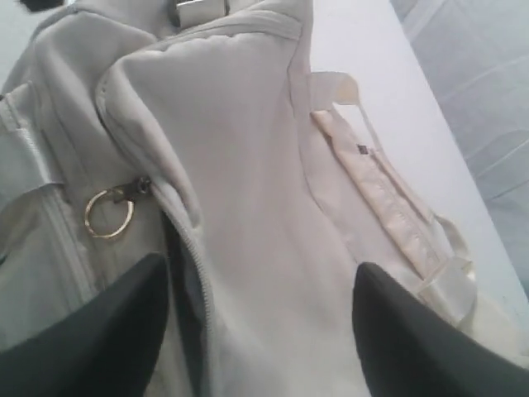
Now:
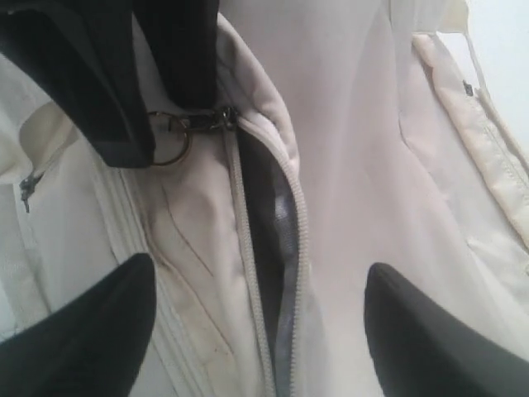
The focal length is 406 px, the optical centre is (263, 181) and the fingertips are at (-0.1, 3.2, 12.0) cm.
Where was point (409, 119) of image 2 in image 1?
[314, 179]
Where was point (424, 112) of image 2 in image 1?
[328, 171]
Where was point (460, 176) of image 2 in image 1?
[361, 220]
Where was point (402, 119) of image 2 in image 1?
[309, 179]
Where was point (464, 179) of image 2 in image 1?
[364, 222]
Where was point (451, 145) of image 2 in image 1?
[351, 196]
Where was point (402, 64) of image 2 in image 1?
[303, 137]
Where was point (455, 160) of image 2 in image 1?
[356, 207]
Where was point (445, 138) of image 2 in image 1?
[346, 191]
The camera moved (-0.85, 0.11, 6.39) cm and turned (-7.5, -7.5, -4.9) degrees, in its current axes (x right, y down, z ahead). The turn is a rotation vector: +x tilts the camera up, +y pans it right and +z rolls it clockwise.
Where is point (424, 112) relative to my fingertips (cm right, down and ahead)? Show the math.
Match in image 1: (328, 171)
Lens distortion: small
Without the rotation = (328, 171) rotated by (7.5, 7.5, 4.9) degrees = (388, 124)
Disparity in x = 388 - 424 = -36 px
Pixels from centre = 388 - 263 = 125 px
Depth = (focal length * move right - pixels from centre * move ahead) / disparity = (406 * (-0.85) - 125 * 6.39) / (-36) = (-345.1 - 798.75) / (-36) = -1143.85 / (-36) = 31.8 cm
Right of the camera: about 12.4 cm
Down from the camera: about -5.3 cm
From the fingertips = (right, down, depth) - fingertips = (12.4, -5.3, 31.8) - (-0.1, 3.2, 12.0) = (12.5, -8.5, 19.8) cm
Between the fingers? no
